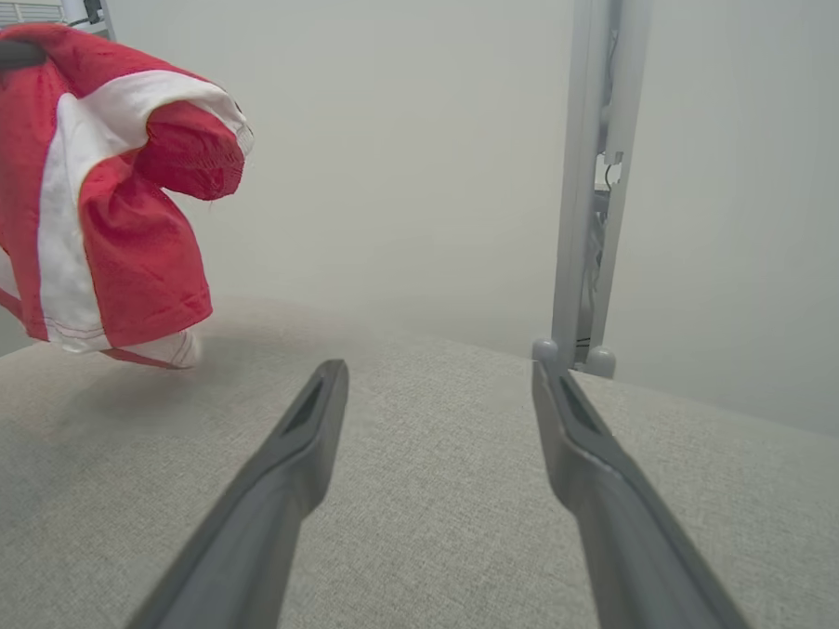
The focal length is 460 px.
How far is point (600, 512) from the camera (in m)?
0.07
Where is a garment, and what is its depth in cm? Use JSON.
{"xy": [110, 128], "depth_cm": 24.9}
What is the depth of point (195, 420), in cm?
30.5
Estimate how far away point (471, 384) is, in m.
0.34
